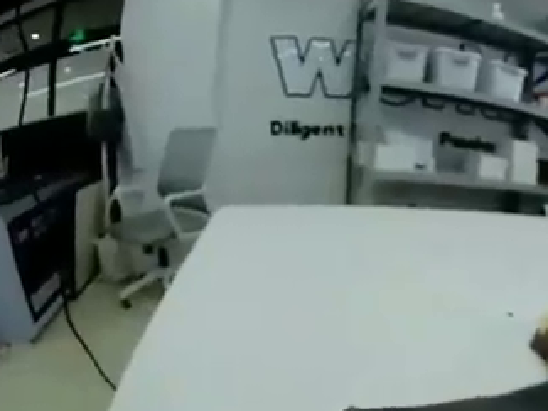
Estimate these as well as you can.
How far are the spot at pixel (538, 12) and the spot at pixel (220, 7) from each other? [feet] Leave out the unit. 8.8
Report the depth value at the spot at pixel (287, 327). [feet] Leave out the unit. 1.3
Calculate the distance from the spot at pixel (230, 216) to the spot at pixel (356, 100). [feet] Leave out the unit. 6.2
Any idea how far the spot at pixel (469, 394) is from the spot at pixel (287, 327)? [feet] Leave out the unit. 0.7
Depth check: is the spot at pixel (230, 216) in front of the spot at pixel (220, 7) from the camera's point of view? yes
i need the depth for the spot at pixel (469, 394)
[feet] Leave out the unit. 0.9
